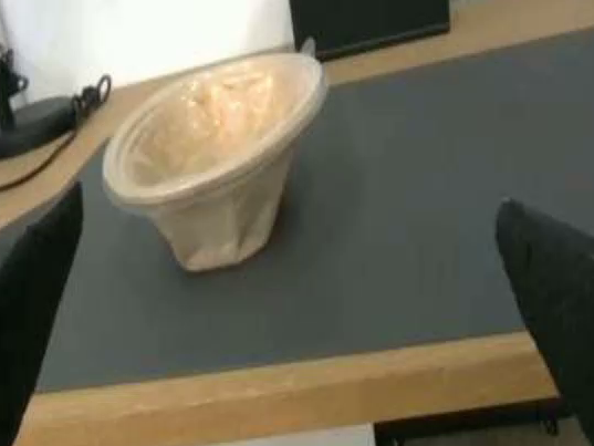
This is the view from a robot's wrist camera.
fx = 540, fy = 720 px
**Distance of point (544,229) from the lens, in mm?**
111 mm from the camera.

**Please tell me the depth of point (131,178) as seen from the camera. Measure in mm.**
Around 343 mm.

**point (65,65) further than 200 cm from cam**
no

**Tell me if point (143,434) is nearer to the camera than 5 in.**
no

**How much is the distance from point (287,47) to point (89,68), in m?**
Straight line: 0.334 m.

